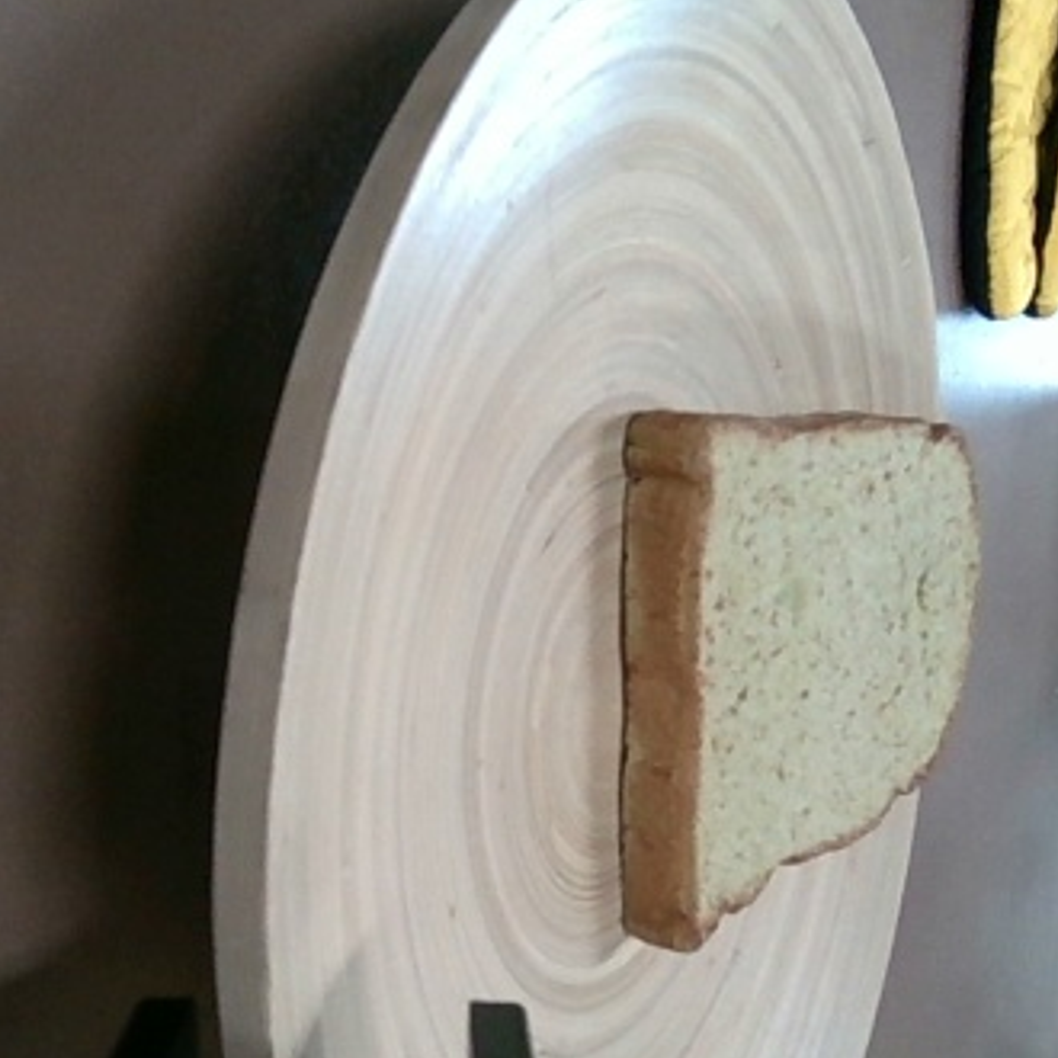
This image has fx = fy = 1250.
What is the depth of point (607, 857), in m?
0.279
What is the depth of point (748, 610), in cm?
27.6
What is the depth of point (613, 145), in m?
0.220
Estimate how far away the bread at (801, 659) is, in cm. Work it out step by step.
True size ≈ 10.8 cm
Endpoints: (801, 418), (801, 857)
Size in pixels = 857 - 418 = 439 px
Depth = focal length · true size / size in pixels = 1250 · 10.8 / 439 = 30.8 cm
